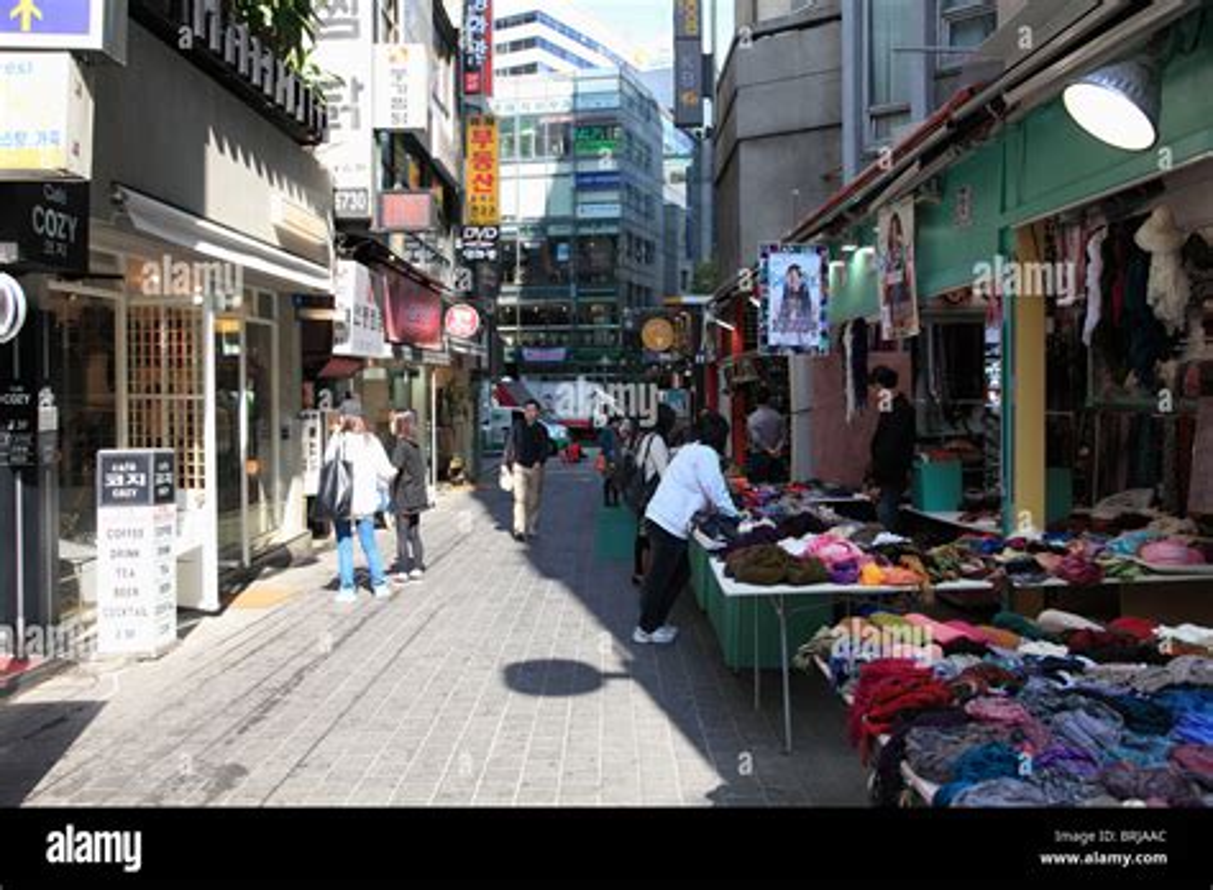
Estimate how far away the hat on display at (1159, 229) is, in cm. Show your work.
Edges: (1134, 237), (1184, 237)
Actual span ≈ 29.6 cm
Apparent span = 1184 − 1134 = 50 px
Focal length ≈ 1100 px
Distance from the camera = focal length × actual span ÷ apparent span = 1100 × 29.6 ÷ 50 = 651.2 cm
